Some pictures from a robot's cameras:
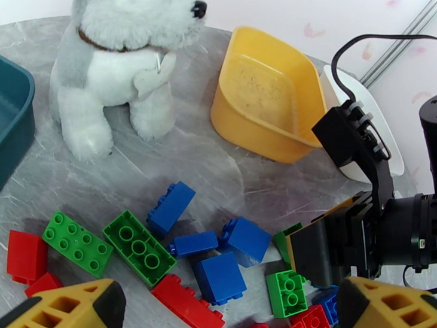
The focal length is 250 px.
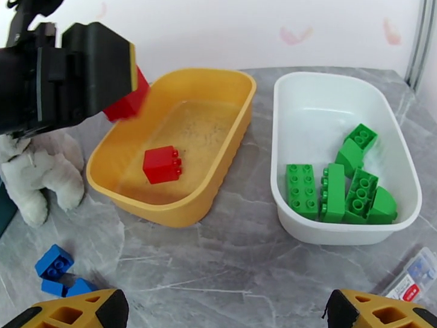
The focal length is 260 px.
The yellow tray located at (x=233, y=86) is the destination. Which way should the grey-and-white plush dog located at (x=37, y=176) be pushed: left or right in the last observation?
Right.

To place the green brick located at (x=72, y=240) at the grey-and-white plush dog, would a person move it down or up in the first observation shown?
Up.

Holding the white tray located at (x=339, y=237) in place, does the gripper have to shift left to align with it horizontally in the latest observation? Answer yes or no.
No.

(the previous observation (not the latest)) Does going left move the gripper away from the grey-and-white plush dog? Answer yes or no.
No.

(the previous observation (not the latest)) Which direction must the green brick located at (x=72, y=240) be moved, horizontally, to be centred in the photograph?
Right.

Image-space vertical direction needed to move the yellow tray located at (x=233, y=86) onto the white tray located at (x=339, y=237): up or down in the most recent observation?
Down.

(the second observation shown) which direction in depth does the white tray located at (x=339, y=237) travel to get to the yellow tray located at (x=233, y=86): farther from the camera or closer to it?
Farther.

